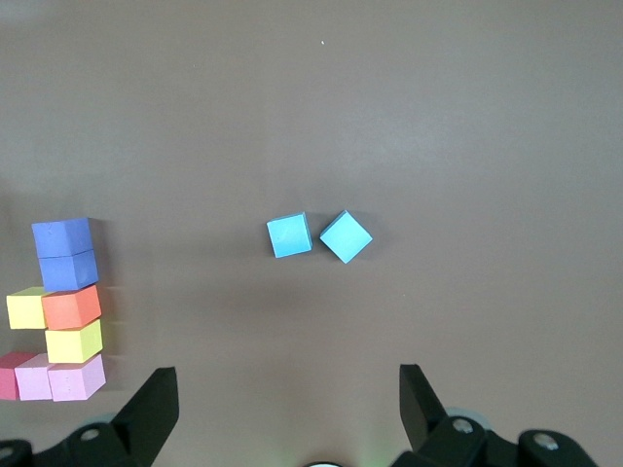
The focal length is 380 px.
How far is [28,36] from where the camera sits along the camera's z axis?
640mm

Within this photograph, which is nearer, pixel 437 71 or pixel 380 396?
pixel 437 71

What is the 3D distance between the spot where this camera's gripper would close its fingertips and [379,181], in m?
0.517

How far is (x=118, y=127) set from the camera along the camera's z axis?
655 mm

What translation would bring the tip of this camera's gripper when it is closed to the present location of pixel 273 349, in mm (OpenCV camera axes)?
(-65, 154, 537)

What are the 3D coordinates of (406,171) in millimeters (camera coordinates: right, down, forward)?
(156, -107, 638)

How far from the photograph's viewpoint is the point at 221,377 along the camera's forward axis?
2.351ft

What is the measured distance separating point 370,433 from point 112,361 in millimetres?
517

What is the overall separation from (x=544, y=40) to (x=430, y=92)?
0.630 feet

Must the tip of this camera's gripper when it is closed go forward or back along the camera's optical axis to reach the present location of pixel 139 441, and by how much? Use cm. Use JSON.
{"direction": "back", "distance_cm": 4.5}

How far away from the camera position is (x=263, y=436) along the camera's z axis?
730 mm

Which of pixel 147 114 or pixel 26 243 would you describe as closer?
pixel 147 114

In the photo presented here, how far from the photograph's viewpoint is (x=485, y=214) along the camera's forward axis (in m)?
0.640

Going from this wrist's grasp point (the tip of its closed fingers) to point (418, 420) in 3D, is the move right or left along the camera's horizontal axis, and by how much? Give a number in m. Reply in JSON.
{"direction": "right", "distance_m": 0.045}

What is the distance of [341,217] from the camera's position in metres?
0.605

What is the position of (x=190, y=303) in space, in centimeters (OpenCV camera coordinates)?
(-22.9, 12.6, 69.7)

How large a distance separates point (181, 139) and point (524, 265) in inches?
24.93

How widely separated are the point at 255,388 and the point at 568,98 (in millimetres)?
743

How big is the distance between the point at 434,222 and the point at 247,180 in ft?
1.086

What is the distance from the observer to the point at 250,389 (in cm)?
71.6

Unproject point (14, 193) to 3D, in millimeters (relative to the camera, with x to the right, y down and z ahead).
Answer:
(-549, -77, 683)

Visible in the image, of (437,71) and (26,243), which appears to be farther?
(26,243)

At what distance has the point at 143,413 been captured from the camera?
0.390 ft

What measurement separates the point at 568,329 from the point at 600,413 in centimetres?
17.5

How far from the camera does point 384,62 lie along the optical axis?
2.008 ft
